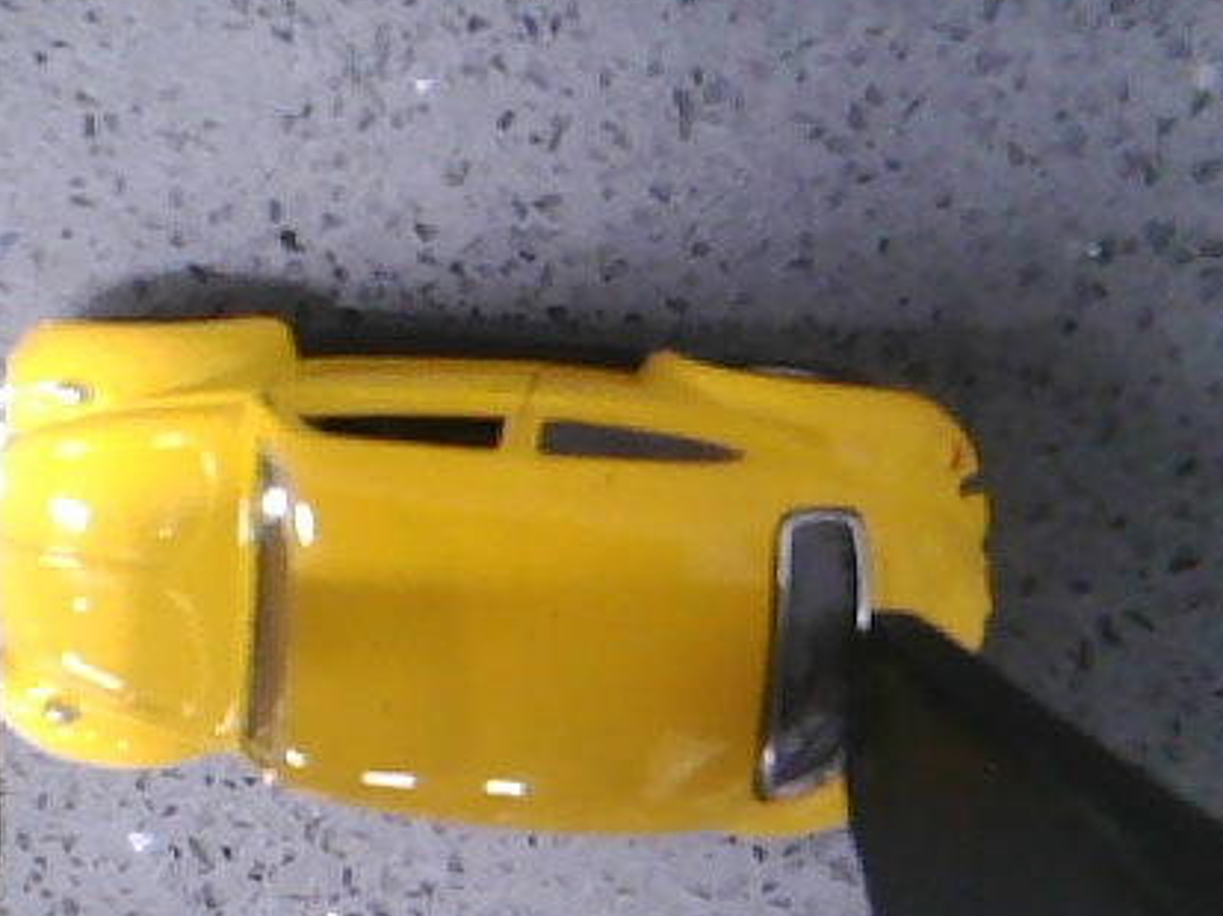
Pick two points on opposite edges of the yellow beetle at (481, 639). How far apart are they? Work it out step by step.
Actual size ≈ 4.3 cm
Opposite edges: (466, 819), (506, 363)
Size in pixels = √((506 - 466)² + (819 - 363)²) = 458 px
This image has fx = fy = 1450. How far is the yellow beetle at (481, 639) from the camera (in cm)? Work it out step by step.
Depth = focal length · actual size / size in pixels = 1450 · 4.3 / 458 = 13.6 cm
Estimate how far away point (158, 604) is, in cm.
14.0
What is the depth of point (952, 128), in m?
0.155
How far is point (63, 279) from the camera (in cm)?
16.9
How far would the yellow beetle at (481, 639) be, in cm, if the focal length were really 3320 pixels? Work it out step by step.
Depth = focal length · actual size / size in pixels = 3320 · 4.3 / 458 = 31.2 cm
